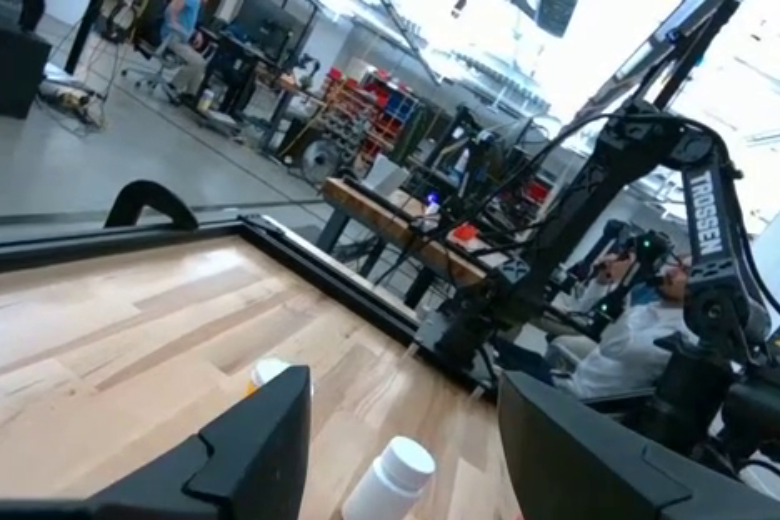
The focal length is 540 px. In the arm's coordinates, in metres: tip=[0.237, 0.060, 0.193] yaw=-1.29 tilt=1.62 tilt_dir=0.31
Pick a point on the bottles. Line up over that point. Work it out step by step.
Bottles: pixel (389, 489)
Spot straight below the gripper: below the picture
Gap right in the picture ≈ 0.091 m
Gap up in the picture ≈ 0.214 m
Picture right, in the arm's axes = (cos(yaw), sin(yaw)) = (cos(-1.29), sin(-1.29)) = (0.277, -0.961)
Picture up, in the arm's axes = (-sin(yaw), cos(yaw)) = (0.961, 0.277)
Move = gap right × picture right + gap up × picture up = 0.091 × (0.277, -0.961) + 0.214 × (0.961, 0.277) = (0.231, -0.028) m
Goal = tip + move = (0.237, 0.060) + (0.231, -0.028) = (0.468, 0.032) m
Distance to move = √(0.231² + (-0.028)²) = 0.233 m
Lined up before the move (within 0.02 m)? 0.233 ≥ 0.02, so no
